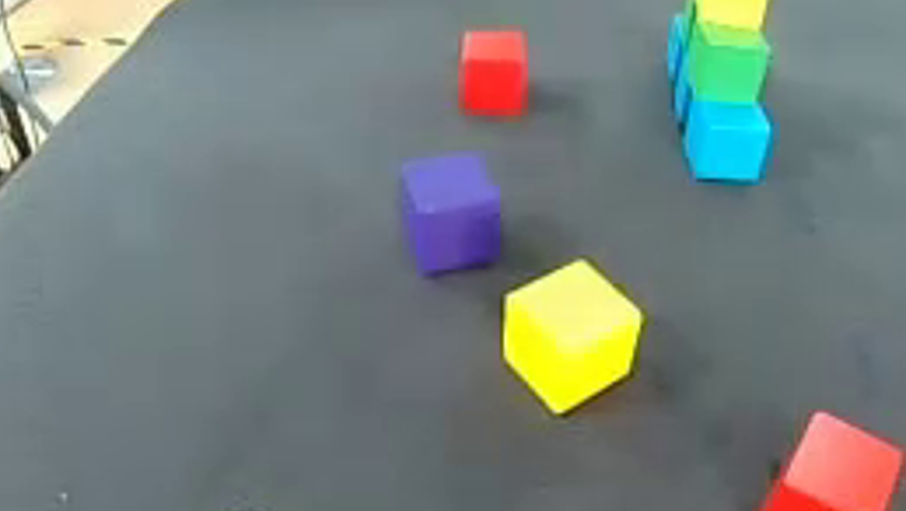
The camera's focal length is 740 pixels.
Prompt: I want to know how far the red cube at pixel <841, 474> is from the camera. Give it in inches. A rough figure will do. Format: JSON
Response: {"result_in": 7}

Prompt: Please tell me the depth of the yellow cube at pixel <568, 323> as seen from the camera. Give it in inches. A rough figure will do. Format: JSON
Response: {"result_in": 9}

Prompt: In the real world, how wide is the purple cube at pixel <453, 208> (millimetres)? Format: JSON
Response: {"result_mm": 32}

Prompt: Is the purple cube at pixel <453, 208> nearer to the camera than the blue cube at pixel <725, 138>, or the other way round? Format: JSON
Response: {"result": "purple cube"}

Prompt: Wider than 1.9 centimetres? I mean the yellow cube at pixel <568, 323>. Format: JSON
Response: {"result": true}

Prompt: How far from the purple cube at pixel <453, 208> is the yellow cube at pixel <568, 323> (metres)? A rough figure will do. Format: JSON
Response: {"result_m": 0.07}

